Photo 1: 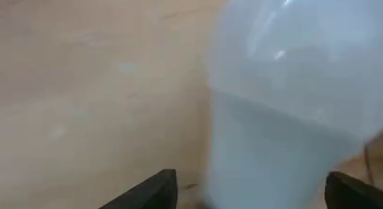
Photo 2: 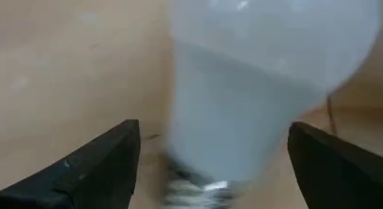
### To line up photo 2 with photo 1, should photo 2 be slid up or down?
down

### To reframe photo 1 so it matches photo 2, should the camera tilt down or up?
down

